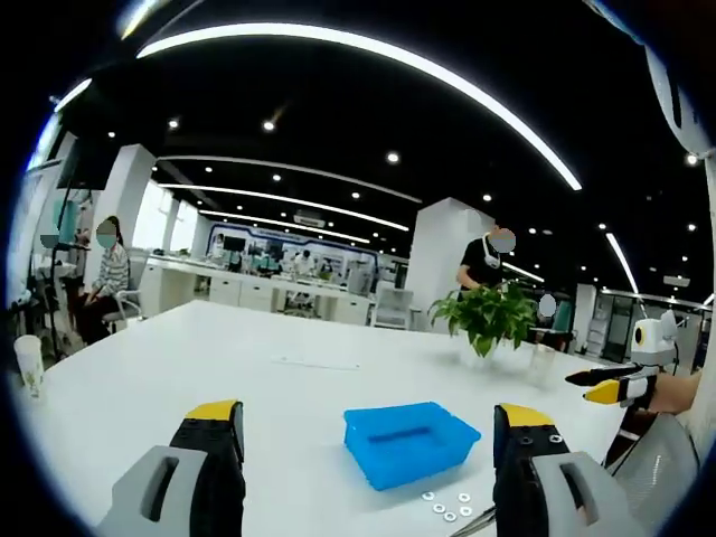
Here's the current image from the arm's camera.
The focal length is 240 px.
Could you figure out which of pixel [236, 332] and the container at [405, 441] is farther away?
pixel [236, 332]
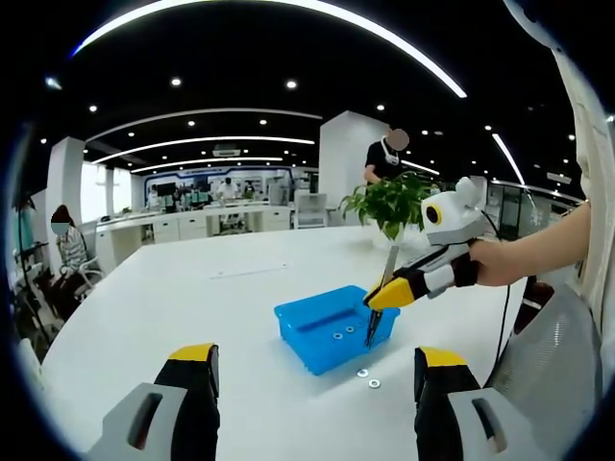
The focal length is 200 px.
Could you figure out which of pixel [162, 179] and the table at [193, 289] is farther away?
pixel [162, 179]
